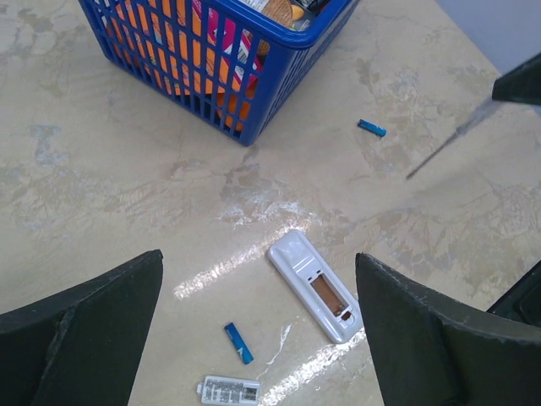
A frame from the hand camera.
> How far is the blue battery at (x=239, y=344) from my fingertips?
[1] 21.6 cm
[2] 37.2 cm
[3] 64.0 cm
[1] 21.6 cm
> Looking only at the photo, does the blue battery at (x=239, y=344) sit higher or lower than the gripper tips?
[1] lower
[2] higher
[1] lower
